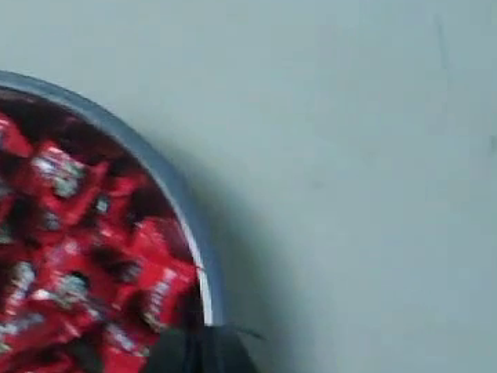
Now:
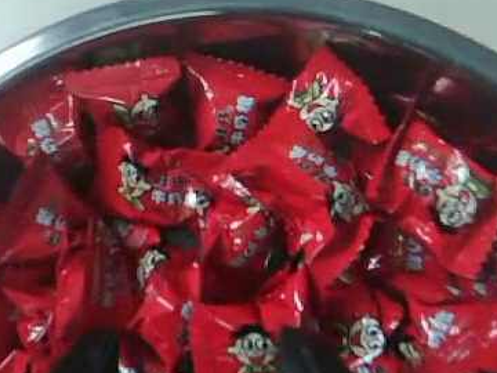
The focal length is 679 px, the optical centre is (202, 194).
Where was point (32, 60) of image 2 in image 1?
out of view
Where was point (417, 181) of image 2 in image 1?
[43, 173]
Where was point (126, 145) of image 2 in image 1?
out of view
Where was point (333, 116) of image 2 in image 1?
out of view
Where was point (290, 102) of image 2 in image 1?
out of view
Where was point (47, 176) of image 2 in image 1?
out of view
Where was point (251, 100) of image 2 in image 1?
out of view
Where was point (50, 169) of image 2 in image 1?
out of view
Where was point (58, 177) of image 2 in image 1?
out of view
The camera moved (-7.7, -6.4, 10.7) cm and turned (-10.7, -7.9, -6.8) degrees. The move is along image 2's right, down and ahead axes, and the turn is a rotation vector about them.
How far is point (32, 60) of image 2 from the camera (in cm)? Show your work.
In image 1: out of view, so can't triangulate
Estimated depth ~ 17.8 cm
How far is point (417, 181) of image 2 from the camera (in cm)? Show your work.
In image 1: (43, 173)
Lens distortion: small
Without the rotation = (43, 173) rotated by (10.7, 7.9, 6.8) degrees = (148, 32)
Disparity in x = 148 - 417 = -269 px
Pixels from centre = 148 - 202 = -54 px
Depth = (focal length * move right - pixels from centre * move ahead) / disparity = (679 * (-7.7) - (-54) * 10.7) / (-269) = (-5228.3 - (-577.8)) / (-269) = -4650.5 / (-269) = 17.3 cm
